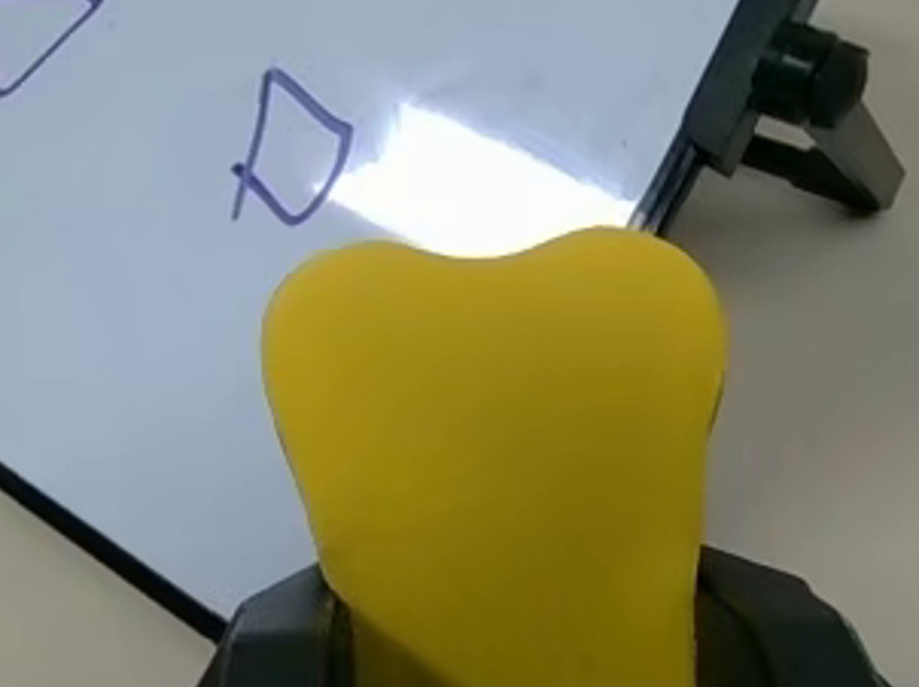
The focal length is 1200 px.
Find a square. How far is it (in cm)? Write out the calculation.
Pixel: (290, 150)
Endpoints: (274, 217), (312, 95)
Size in pixels = sqrt((312 - 274)^2 + (217 - 95)^2) = 128 px
Real size ≈ 2.3 cm
Distance from the camera = focal length * real size / size in pixels = 1200 * 2.3 / 128 = 21.6 cm
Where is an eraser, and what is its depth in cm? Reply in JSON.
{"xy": [500, 676], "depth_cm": 8.8}
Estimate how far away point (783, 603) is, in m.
0.085
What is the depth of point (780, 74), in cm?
18.4
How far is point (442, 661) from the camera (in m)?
0.089
